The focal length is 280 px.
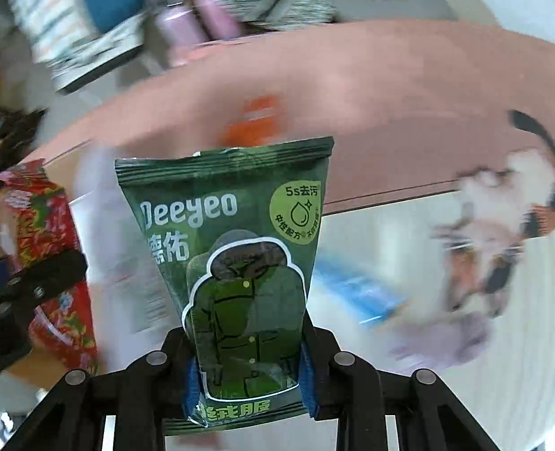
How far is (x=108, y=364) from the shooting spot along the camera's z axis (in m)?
0.274

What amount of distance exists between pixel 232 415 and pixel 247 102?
282mm

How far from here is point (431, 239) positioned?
235mm

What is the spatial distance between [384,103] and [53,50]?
110.4 centimetres

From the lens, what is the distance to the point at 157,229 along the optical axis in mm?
75

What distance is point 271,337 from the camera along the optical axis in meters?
0.087

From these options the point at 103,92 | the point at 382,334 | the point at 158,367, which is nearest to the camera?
the point at 158,367

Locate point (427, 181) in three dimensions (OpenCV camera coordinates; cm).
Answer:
(14.8, -4.3, 24.0)

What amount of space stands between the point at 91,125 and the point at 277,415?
0.423 metres

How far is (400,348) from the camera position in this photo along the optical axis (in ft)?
0.756

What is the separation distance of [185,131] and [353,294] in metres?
0.248

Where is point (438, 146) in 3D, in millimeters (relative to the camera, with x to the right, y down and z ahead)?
(168, -80, 239)

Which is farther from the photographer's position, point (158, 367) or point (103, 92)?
point (103, 92)

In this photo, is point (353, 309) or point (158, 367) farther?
point (353, 309)

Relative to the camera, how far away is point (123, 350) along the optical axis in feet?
0.888

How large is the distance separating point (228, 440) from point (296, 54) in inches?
18.05

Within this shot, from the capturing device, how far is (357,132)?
0.837 ft

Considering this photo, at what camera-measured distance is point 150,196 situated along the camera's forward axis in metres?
0.073

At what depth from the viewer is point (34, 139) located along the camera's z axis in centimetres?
119.8

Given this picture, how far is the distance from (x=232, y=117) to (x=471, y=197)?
0.874 ft

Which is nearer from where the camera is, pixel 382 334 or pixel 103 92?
pixel 382 334

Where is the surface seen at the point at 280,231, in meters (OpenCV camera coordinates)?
(0.001, 0.002, 0.083)

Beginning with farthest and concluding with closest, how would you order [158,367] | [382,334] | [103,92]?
[103,92] > [382,334] > [158,367]
